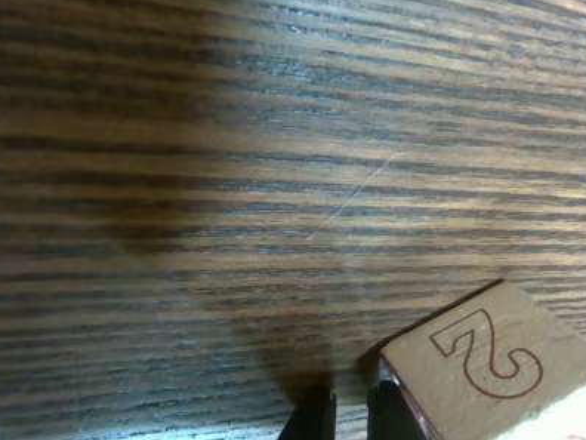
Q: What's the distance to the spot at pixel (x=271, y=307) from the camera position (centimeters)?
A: 8.2
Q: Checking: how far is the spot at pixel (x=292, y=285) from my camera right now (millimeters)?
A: 82
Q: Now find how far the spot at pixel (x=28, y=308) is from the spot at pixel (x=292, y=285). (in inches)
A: 1.5
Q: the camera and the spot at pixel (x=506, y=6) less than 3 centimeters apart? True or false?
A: false
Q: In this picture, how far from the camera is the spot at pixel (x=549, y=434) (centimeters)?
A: 7.2
